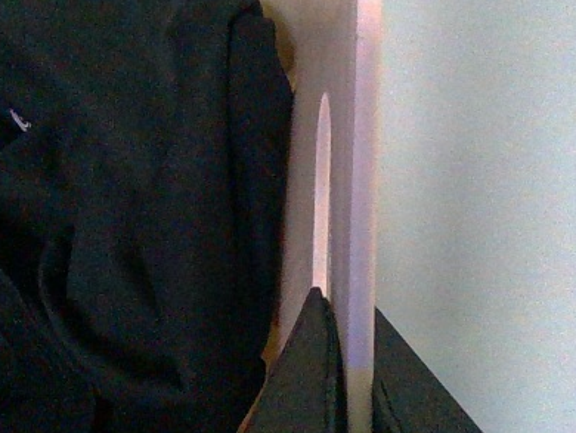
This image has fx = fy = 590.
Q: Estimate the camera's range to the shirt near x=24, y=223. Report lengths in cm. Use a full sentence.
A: The distance from the camera to the shirt near x=24, y=223 is 23.7 cm.
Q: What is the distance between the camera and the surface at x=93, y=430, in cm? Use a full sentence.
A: The depth of the surface at x=93, y=430 is 22.5 cm.
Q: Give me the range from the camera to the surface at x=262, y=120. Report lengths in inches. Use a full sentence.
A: The z-distance from the camera to the surface at x=262, y=120 is 8.2 in.
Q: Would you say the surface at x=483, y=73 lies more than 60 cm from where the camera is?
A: no
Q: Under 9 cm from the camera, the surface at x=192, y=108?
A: no
